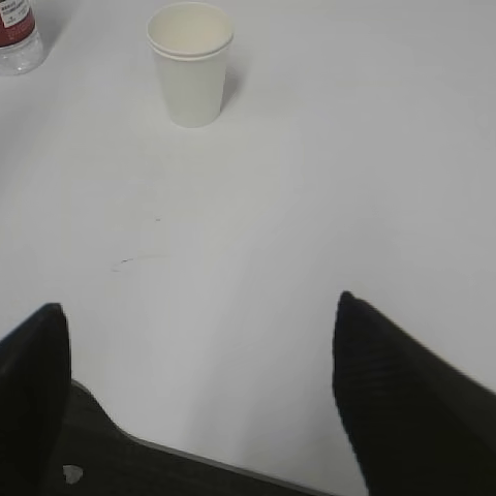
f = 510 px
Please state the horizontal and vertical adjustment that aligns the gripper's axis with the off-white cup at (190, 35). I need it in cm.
0.2 centimeters left / 4.2 centimeters up

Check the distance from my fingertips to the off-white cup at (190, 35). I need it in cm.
39.2 centimeters

